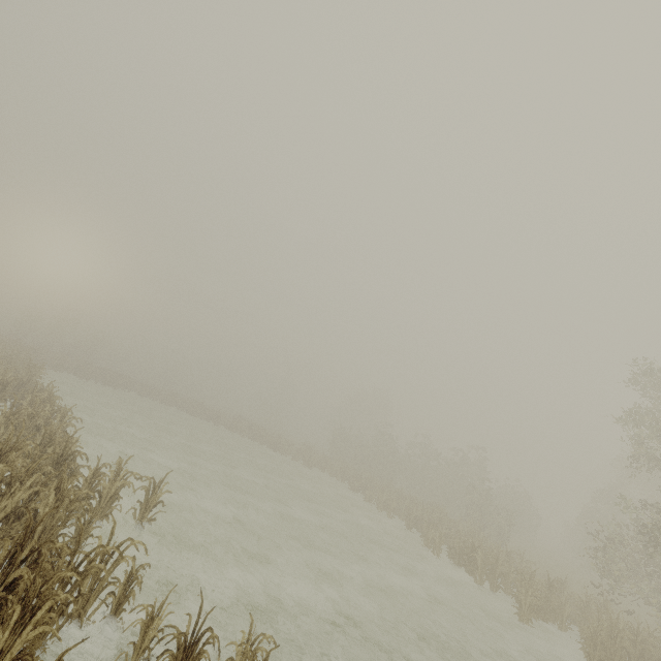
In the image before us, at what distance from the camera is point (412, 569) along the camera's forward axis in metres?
14.6

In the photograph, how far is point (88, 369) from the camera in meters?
34.0

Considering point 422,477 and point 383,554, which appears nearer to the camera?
point 383,554

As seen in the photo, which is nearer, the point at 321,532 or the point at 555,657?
the point at 555,657

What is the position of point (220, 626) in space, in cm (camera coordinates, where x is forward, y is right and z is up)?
(667, -222, -597)

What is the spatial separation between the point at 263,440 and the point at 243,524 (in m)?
24.3

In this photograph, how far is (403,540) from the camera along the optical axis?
19.1 m

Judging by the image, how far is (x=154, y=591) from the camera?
6.98m

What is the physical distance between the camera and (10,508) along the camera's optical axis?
18.6ft

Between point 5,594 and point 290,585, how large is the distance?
7306 millimetres

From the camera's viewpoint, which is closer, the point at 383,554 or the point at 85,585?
the point at 85,585

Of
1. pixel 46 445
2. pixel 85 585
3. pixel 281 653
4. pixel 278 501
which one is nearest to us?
pixel 85 585

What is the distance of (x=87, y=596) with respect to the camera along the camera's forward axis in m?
5.05

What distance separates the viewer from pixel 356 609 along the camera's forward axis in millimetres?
9250

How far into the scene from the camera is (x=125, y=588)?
17.8 feet

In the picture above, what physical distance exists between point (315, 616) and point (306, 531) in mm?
6634

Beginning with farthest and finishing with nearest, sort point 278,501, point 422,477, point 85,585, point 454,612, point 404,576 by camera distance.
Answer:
1. point 422,477
2. point 278,501
3. point 404,576
4. point 454,612
5. point 85,585

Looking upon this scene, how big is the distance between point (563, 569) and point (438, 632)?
72.9ft
